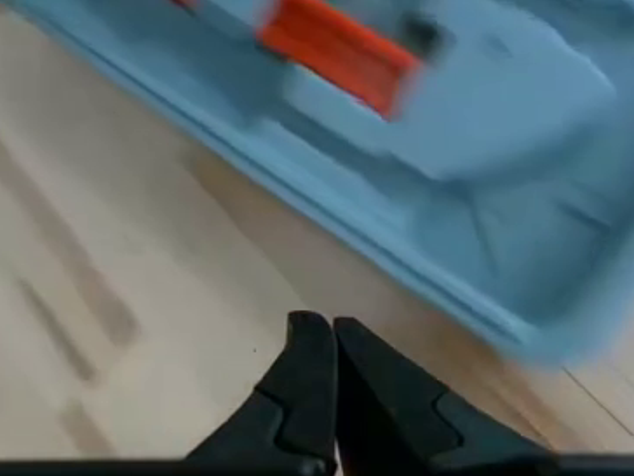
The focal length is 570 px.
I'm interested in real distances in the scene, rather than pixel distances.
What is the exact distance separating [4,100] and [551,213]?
7.33 inches

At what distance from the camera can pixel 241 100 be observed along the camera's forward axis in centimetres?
17.1

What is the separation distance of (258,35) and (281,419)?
128 mm

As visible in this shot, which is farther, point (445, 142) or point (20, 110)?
point (20, 110)

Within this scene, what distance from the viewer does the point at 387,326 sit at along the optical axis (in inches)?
6.16

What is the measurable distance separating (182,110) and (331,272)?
66 millimetres

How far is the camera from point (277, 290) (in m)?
0.165

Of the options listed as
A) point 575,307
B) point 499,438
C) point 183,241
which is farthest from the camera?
point 183,241

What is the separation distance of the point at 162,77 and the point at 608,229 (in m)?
0.134

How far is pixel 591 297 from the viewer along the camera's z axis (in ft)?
0.461

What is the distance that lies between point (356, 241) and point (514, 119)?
0.050m

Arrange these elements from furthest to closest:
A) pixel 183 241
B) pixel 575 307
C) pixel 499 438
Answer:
pixel 183 241, pixel 575 307, pixel 499 438

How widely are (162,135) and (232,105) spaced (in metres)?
0.027

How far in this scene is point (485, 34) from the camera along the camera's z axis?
148 millimetres

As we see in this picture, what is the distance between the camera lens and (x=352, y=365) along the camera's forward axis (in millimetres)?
84

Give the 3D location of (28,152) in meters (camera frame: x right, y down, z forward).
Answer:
(-0.102, -0.030, 0.195)

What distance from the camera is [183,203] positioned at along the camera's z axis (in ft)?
0.581

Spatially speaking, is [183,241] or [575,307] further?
[183,241]

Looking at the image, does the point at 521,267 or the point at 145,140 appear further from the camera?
the point at 145,140

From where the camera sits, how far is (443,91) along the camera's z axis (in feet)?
0.488

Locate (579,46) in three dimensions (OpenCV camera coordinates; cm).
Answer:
(6.6, -4.9, 14.9)

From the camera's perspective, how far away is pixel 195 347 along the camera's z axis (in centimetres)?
16.9

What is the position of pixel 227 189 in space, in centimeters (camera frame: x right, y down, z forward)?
(-2.8, -1.5, 17.4)
